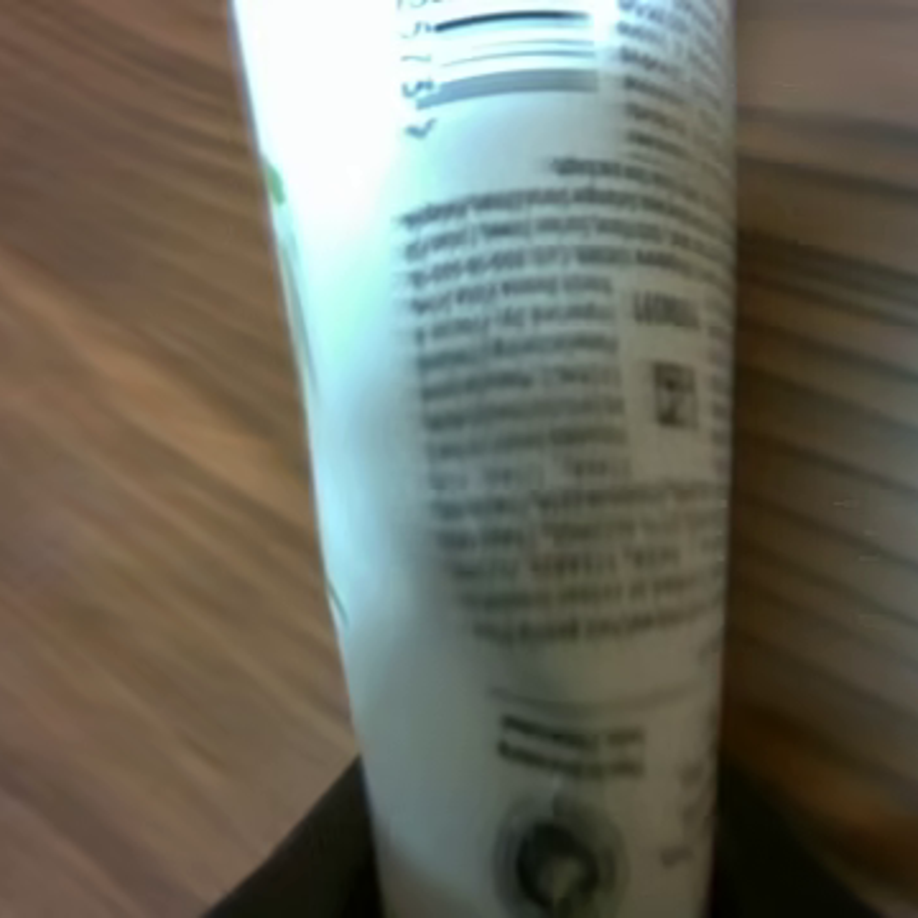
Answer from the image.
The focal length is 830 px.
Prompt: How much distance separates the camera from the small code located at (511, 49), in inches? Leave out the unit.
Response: 2.6

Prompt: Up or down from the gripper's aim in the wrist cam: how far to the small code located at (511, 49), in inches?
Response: up: 2.9

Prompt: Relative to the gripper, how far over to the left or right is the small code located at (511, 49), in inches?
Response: left: 0.1

